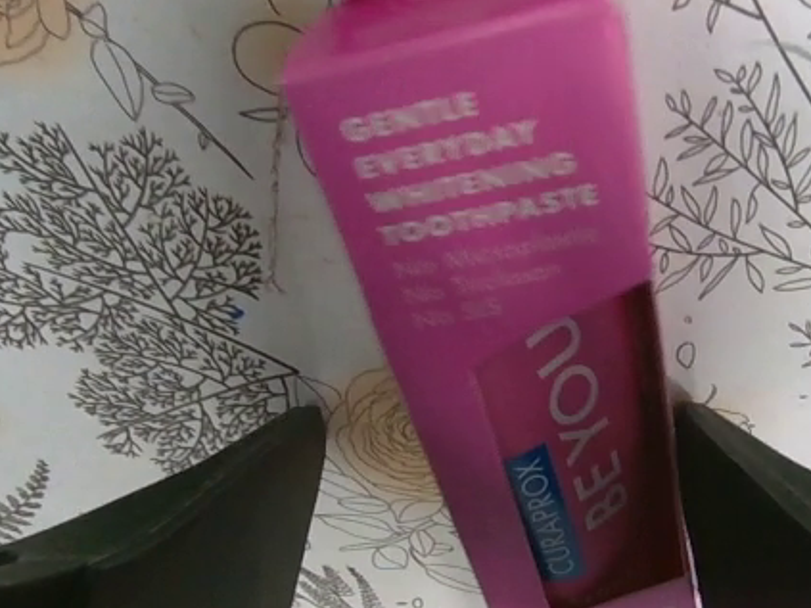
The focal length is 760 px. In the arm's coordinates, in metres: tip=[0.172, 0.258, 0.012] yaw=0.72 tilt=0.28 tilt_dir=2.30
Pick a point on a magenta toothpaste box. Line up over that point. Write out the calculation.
Magenta toothpaste box: pixel (484, 296)
Going straight down, the gripper lands at: (496, 419)
Error right in the picture ≈ 0.000 m
Error up in the picture ≈ 0.050 m
Picture right, in the arm's axes = (cos(yaw), sin(yaw)) = (cos(0.72), sin(0.72)) = (0.752, 0.659)
Picture up, in the arm's axes = (-sin(yaw), cos(yaw)) = (-0.659, 0.752)
Move = error right × picture right + error up × picture up = 0.000 × (0.752, 0.659) + 0.050 × (-0.659, 0.752) = (-0.033, 0.038) m
New position = tip + move = (0.172, 0.258) + (-0.033, 0.038) = (0.139, 0.296) m
Length of the move = √((-0.033)² + 0.038²) = 0.050 m
Lined up already (within 0.02 m)? 0.050 ≥ 0.02, so no
